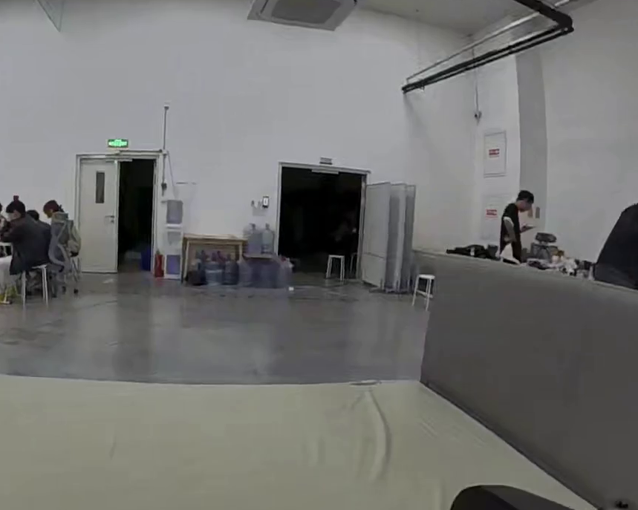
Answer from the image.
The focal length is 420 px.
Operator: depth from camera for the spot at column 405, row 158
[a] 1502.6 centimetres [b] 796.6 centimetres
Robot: [b] 796.6 centimetres
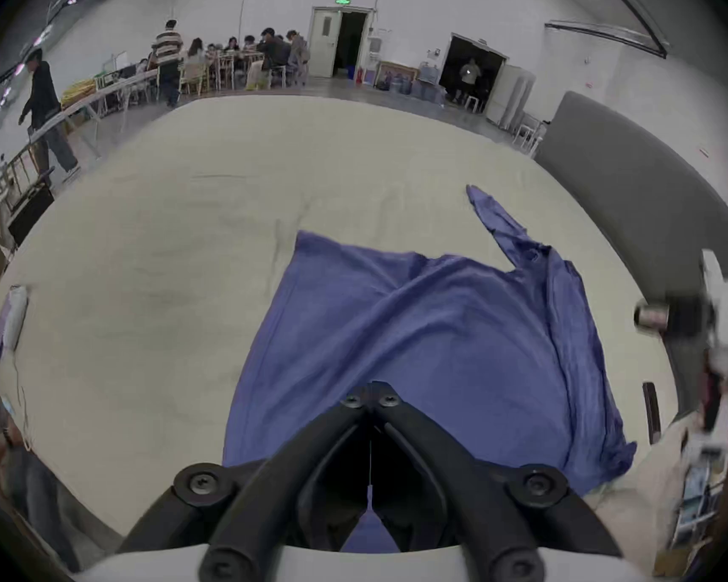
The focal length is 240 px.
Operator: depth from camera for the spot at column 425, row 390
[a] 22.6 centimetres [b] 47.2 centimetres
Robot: [a] 22.6 centimetres
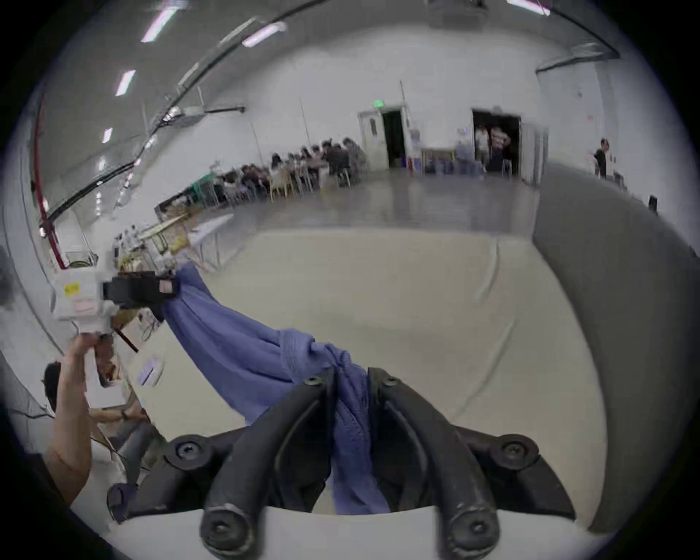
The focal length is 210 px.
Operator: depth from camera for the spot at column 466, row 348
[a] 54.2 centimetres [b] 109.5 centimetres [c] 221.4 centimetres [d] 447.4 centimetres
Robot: [a] 54.2 centimetres
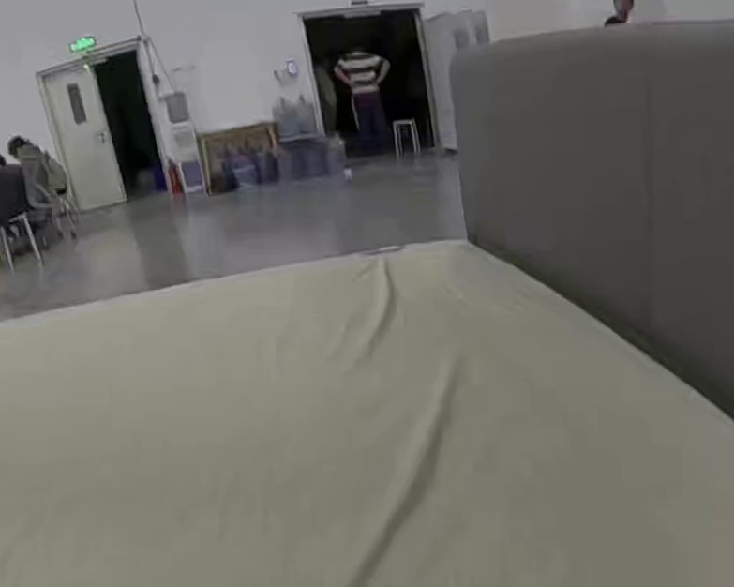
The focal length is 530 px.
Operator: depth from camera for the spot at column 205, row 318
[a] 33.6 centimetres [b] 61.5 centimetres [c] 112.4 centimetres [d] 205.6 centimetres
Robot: [c] 112.4 centimetres
